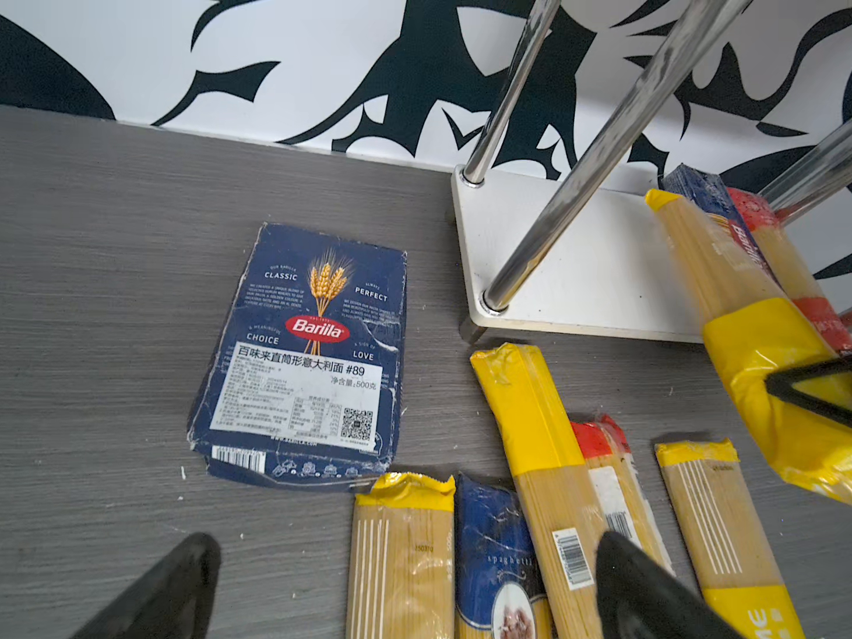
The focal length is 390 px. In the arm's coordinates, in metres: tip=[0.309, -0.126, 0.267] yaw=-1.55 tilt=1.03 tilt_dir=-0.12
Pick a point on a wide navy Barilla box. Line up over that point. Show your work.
Wide navy Barilla box: pixel (295, 409)
Going straight down, the gripper lands at: (322, 580)
Offset right in the picture ≈ -0.035 m
Offset up in the picture ≈ 0.102 m
Picture right, in the arm's axes = (cos(yaw), sin(yaw)) = (cos(-1.55), sin(-1.55)) = (0.021, -1.000)
Picture up, in the arm's axes = (-sin(yaw), cos(yaw)) = (1.000, 0.021)
Move = offset right × picture right + offset up × picture up = -0.035 × (0.021, -1.000) + 0.102 × (1.000, 0.021) = (0.101, 0.037) m
Goal = tip + move = (0.309, -0.126) + (0.101, 0.037) = (0.410, -0.089) m
Distance to move = √(0.101² + 0.037²) = 0.108 m
Lined up already (within 0.02 m)? 0.108 ≥ 0.02, so no
